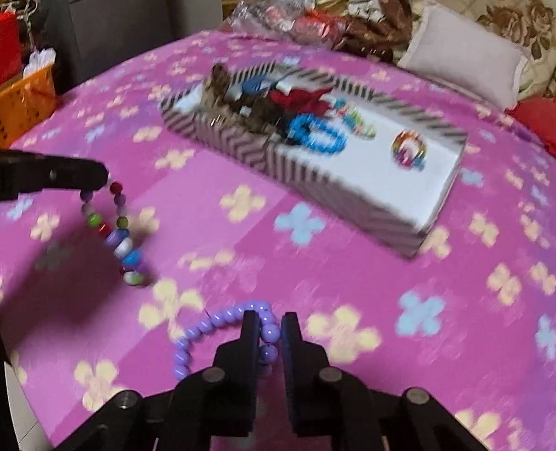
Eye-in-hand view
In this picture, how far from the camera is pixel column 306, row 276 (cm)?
about 18.8 cm
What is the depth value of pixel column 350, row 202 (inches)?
about 8.0 in
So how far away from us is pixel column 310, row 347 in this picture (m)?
about 0.090 m
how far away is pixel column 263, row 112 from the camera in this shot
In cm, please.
about 31.6 cm
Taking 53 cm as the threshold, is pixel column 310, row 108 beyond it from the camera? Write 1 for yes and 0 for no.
0
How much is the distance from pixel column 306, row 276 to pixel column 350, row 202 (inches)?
about 2.5 in
